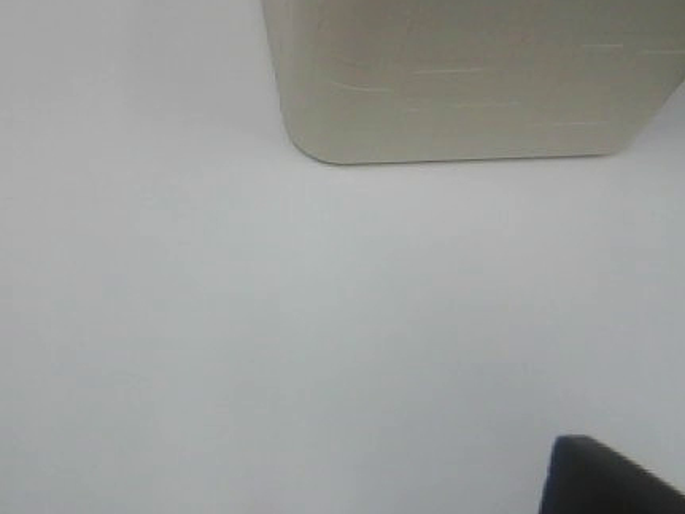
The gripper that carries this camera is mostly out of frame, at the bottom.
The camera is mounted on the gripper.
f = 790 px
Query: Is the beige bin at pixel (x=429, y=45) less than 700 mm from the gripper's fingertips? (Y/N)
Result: Y
